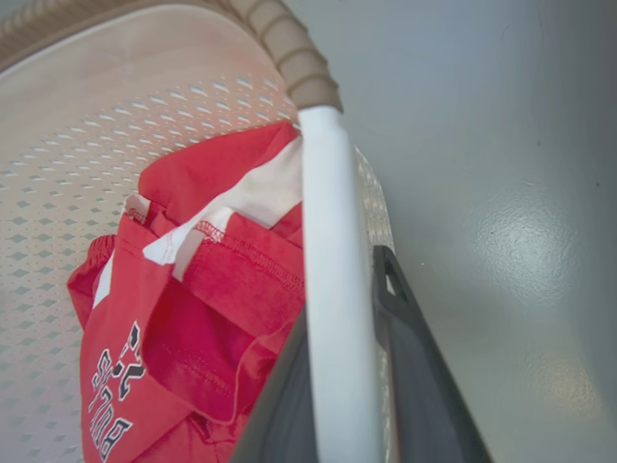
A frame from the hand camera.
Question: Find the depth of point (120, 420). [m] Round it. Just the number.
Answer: 0.15

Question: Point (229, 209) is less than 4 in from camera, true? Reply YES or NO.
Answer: NO

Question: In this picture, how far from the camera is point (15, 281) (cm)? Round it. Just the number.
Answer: 21

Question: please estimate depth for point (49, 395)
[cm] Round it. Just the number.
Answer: 22

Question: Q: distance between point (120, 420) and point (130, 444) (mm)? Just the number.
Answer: 12

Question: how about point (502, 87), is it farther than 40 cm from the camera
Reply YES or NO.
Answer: NO

